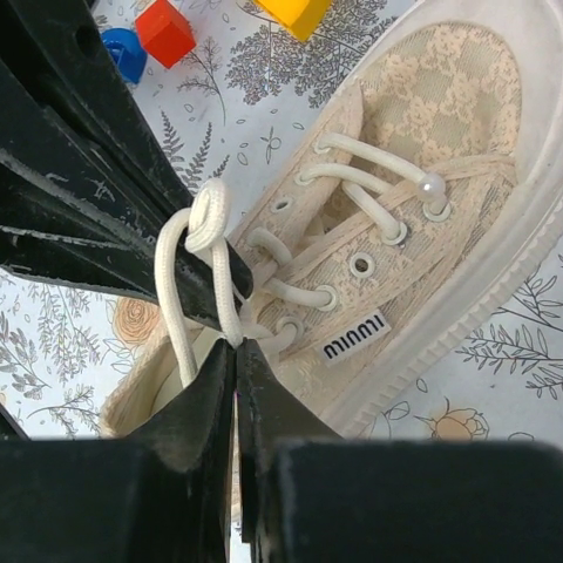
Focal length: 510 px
<question>Need the left-right offset of the shoe at 401,228 wrt the fingertips. (Unit: millimeters)</question>
<answer>Right: 54 mm</answer>
<question>The shoe at 401,228 — depth, in millimeters?</question>
<answer>About 167 mm</answer>
